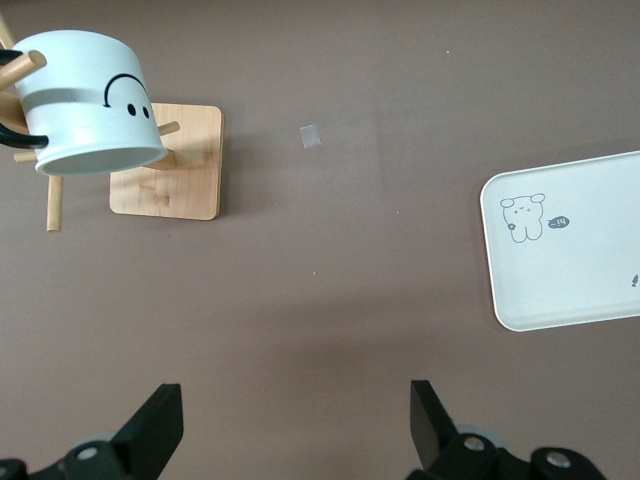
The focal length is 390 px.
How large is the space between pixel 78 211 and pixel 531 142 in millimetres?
658

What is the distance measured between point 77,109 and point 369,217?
369 mm

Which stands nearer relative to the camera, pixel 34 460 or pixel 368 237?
pixel 368 237

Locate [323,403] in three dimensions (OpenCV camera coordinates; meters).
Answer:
(0.001, 0.234, 0.568)

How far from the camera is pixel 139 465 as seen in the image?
0.116 m

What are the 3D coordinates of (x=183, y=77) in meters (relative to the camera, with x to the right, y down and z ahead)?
(-0.200, -0.239, 0.551)

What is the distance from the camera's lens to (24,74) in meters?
0.230

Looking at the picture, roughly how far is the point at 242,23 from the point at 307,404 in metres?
0.555

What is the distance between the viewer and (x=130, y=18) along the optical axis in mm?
552

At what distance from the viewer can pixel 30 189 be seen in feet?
1.906

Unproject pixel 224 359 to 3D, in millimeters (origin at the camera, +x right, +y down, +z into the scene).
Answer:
(-147, 171, 575)

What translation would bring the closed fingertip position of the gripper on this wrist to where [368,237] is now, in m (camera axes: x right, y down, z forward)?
(0.074, -0.072, 0.383)

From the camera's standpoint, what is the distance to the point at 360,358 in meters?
0.560

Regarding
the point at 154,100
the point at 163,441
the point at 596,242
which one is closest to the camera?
the point at 163,441

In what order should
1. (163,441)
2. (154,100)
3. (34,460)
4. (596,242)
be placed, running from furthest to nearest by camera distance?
1. (34,460)
2. (154,100)
3. (596,242)
4. (163,441)

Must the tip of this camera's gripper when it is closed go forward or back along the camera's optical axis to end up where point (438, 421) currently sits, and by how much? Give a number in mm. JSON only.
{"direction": "back", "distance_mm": 46}

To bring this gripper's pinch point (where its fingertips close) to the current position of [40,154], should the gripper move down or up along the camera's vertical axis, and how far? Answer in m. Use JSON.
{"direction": "up", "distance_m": 0.126}

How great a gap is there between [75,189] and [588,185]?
731mm

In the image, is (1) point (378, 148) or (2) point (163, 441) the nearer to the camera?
(2) point (163, 441)

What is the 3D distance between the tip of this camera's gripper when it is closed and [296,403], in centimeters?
44.4

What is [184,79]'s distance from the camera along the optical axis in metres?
0.551

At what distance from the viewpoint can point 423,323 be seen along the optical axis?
1.803ft

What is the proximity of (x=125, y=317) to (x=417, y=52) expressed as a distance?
22.44 inches

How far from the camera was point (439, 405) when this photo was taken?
0.129 metres

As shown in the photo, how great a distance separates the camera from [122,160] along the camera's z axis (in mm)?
326

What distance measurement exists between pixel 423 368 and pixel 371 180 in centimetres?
27.8
